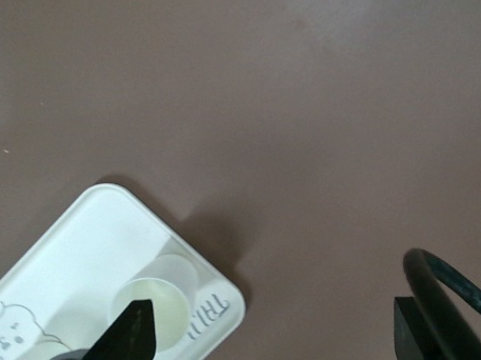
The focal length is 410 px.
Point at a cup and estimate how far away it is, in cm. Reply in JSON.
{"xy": [167, 282], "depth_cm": 37.4}
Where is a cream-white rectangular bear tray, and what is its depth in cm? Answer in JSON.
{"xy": [46, 311], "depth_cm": 45.4}
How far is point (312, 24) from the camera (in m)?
0.418
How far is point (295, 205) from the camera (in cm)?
44.8
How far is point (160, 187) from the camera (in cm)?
43.9
